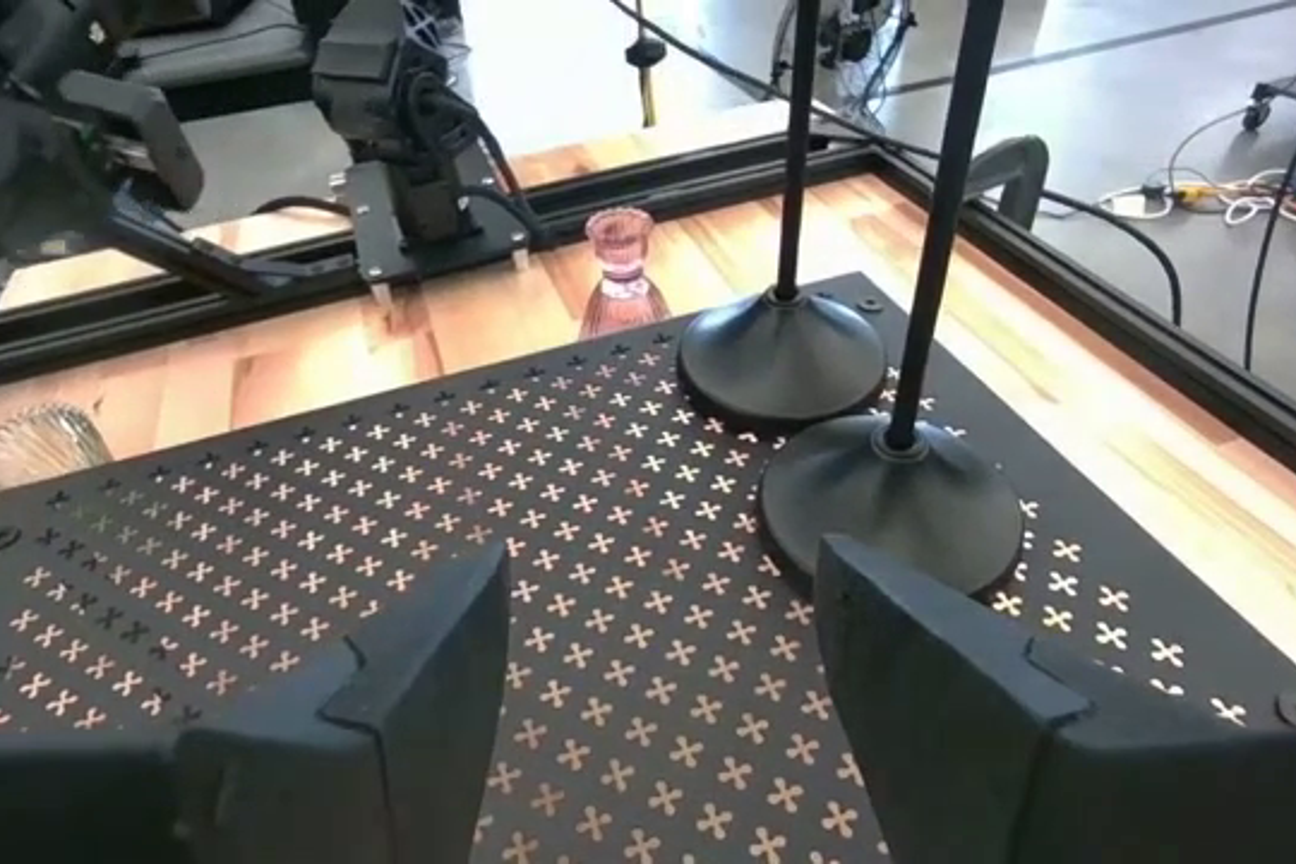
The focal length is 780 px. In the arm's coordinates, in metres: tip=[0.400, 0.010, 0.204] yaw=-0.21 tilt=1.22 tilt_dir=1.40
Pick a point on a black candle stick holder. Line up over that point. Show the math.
Black candle stick holder: pixel (877, 478)
Where the gripper would land: (686, 815)
Error right in the image: about 0.054 m
Error up in the image: about 0.071 m
Image right, in the arm's axes = (cos(yaw), sin(yaw)) = (cos(-0.21), sin(-0.21)) = (0.978, -0.208)
Image up, in the arm's axes = (-sin(yaw), cos(yaw)) = (0.208, 0.978)
Move = error right * image right + error up * image up = 0.054 * (0.978, -0.208) + 0.071 * (0.208, 0.978) = (0.068, 0.058) m
Target = tip + move = (0.400, 0.010) + (0.068, 0.058) = (0.468, 0.068) m
Length of the move = sqrt(0.068^2 + 0.058^2) = 0.089 m
Already lined up (within 0.02 m)? 0.089 >= 0.02, so no
